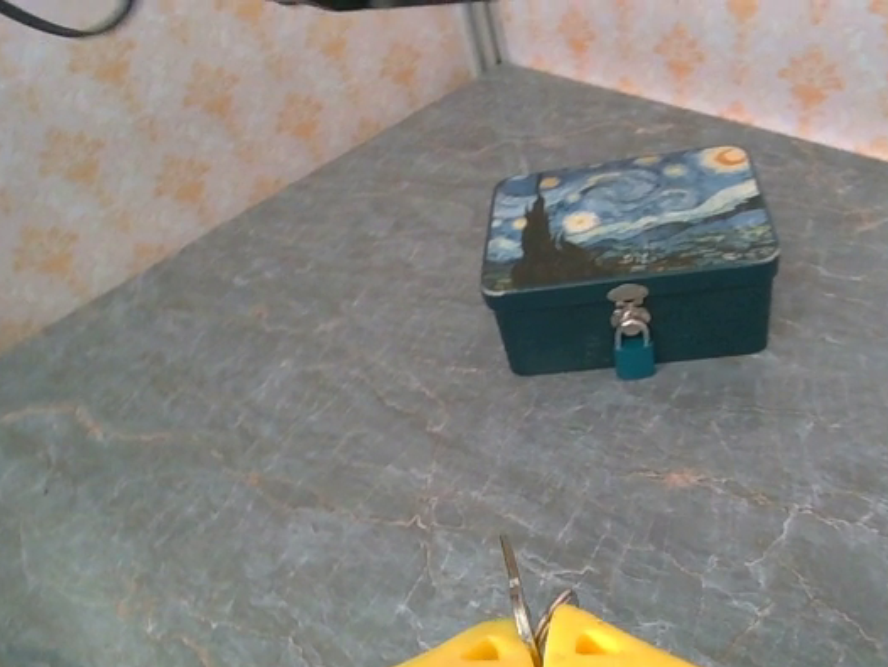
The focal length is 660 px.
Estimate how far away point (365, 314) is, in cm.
52.0
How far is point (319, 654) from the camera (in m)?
0.34
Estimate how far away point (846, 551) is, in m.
0.32
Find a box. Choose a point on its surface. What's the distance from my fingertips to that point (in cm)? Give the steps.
Where the fingertips would meet: pixel (544, 648), depth: about 9.3 cm
Box: pixel (630, 265), depth: about 37.9 cm
Forward = object depth - fingertip depth = 37.9 - 9.3 = 28.6 cm
Right of the fingertips: about 5.0 cm
Down from the fingertips: about -11.2 cm
Distance = sqrt(forward^2 + right^2 + down^2) = sqrt(28.6^2 + 5.0^2 + (-11.2)^2) = 31.1 cm
